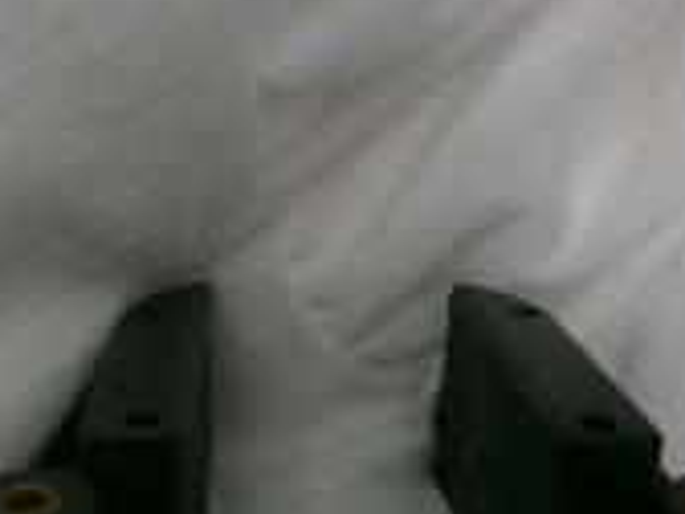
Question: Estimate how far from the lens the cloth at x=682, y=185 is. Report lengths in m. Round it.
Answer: About 0.15 meters

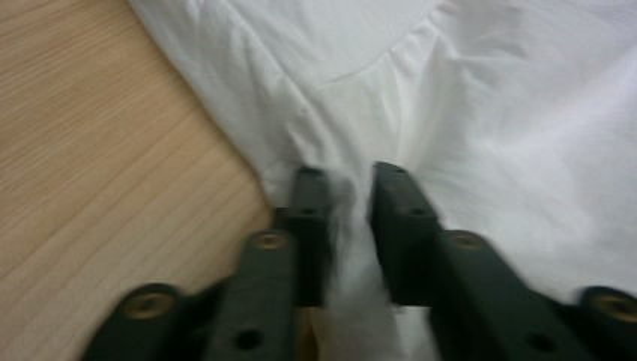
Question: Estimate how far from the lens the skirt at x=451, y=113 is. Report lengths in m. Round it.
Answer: About 0.14 meters

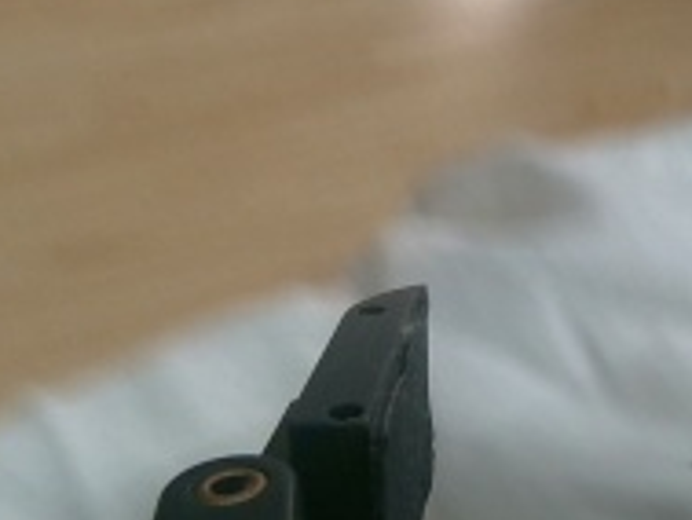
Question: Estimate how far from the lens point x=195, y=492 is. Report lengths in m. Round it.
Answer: About 0.07 meters

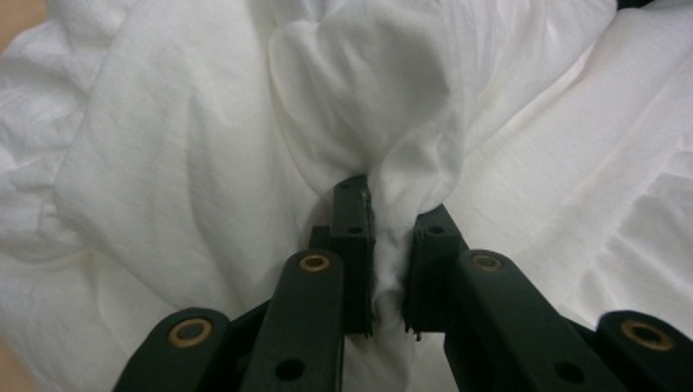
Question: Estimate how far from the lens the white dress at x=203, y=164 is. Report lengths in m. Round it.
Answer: About 0.10 meters

